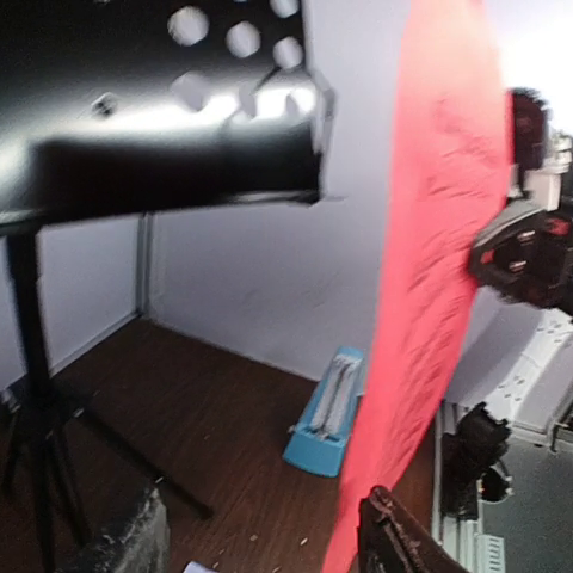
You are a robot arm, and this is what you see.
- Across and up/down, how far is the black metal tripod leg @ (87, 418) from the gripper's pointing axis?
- 5.4 inches to the left, 4.7 inches down
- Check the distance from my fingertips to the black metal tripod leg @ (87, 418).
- Approx. 9.6 inches
